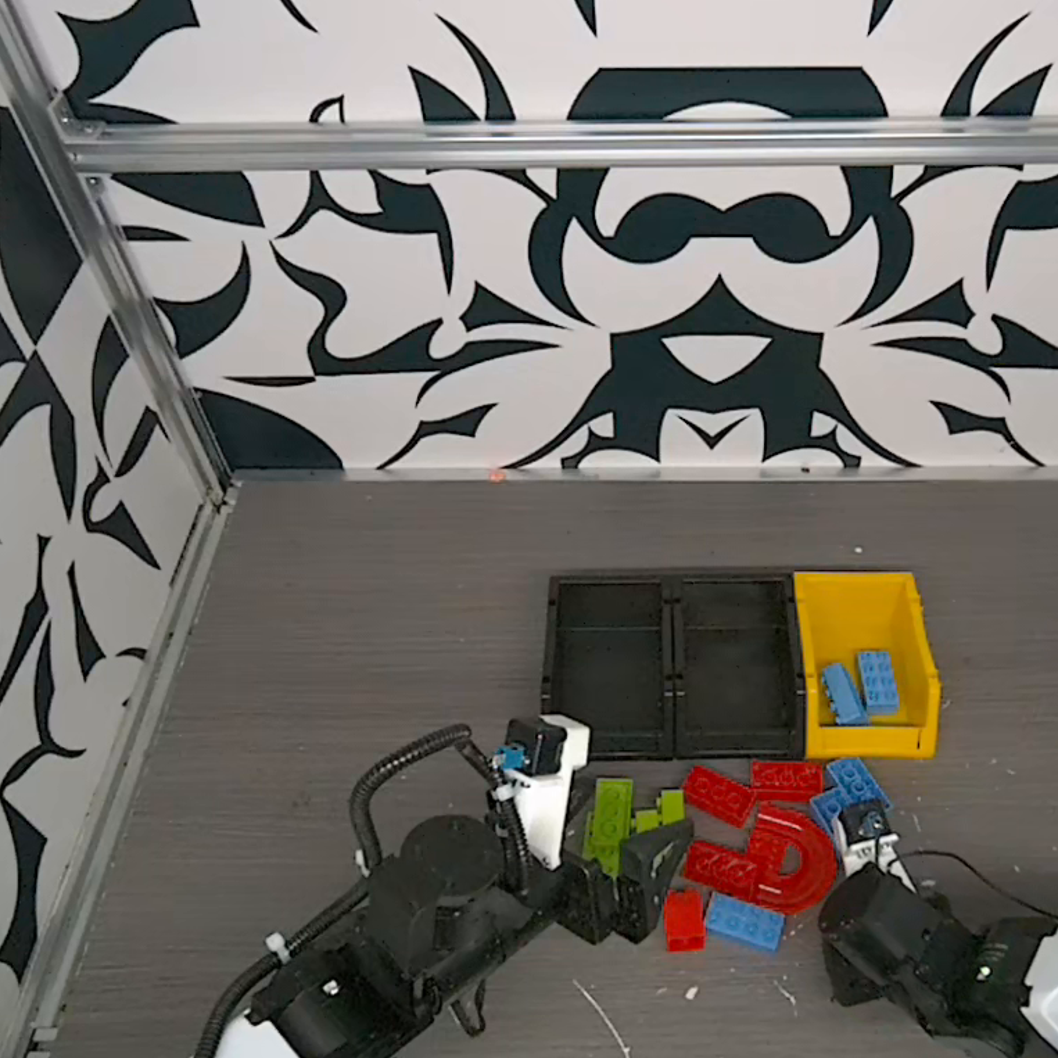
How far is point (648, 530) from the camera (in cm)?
124.3
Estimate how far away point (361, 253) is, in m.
1.060
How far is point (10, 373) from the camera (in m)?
0.907
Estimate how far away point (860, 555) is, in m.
1.175
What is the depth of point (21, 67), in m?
0.886
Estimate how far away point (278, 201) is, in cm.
101.7
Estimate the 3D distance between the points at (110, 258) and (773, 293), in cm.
65.9
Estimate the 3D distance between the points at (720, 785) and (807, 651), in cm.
15.0
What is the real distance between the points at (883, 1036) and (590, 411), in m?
0.724
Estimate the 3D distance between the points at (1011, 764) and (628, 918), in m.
0.489
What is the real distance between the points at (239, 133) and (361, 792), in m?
0.715
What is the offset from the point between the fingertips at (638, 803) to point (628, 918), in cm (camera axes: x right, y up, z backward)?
-0.4, -5.7, 8.4
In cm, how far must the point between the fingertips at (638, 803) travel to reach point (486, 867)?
19.9
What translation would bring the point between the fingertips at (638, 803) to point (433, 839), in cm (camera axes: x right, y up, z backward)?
-11.0, 1.5, 17.3
